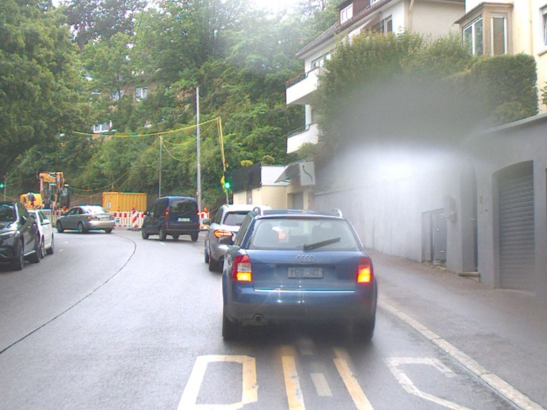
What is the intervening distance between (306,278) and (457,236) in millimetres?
9762

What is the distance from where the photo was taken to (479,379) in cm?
793

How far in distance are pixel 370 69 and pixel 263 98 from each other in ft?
105

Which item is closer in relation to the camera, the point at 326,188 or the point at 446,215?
the point at 446,215

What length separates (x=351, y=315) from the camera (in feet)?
31.0

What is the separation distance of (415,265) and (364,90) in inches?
420

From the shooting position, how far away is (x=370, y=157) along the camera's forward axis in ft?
105

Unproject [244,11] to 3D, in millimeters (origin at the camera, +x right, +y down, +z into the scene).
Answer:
(-2334, -15059, 74134)

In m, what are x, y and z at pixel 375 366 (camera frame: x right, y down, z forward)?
(0.99, 1.49, 8.75)

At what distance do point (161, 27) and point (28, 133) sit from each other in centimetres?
3524

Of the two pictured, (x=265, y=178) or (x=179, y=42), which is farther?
(x=179, y=42)

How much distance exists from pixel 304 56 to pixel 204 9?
1629 centimetres

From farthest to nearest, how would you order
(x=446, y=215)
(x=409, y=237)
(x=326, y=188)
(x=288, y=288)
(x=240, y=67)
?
(x=240, y=67), (x=326, y=188), (x=409, y=237), (x=446, y=215), (x=288, y=288)

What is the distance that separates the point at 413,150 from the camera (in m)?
26.3

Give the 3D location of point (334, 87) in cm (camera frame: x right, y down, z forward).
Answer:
(206, -376, 3050)

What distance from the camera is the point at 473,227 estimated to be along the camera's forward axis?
1811 cm

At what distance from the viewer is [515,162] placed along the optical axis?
15.0 meters

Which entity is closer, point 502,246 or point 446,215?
point 502,246

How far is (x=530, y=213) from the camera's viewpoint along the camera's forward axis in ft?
49.1

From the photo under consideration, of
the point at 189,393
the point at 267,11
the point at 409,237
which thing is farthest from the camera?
the point at 267,11

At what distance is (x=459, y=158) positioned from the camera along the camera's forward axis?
18.3 metres

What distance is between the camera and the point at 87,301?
13850mm

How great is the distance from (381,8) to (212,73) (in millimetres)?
25733
